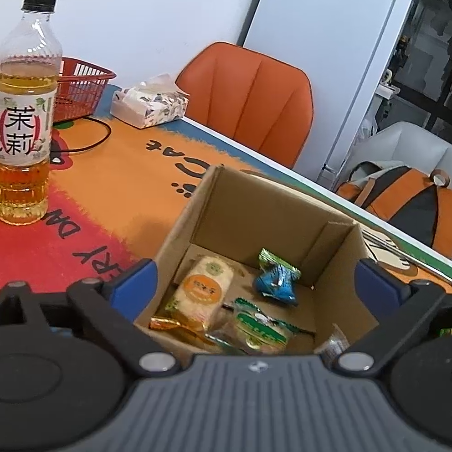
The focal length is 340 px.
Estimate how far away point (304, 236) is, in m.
0.339
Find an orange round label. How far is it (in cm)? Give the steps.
Location: (203, 290)
Endpoints: (182, 283), (221, 294)
Span in pixels = sqrt((221 - 182)^2 + (294 - 283)^2) = 41 px
Actual span ≈ 3.3 cm
Distance from the camera = focal length * actual span / span in pixels = 340 * 3.3 / 41 = 27.4 cm
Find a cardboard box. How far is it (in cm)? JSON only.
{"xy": [236, 214], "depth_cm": 33.4}
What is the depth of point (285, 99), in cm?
111.2
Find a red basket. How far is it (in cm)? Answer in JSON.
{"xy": [81, 83], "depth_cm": 49.0}
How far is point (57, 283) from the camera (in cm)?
24.6
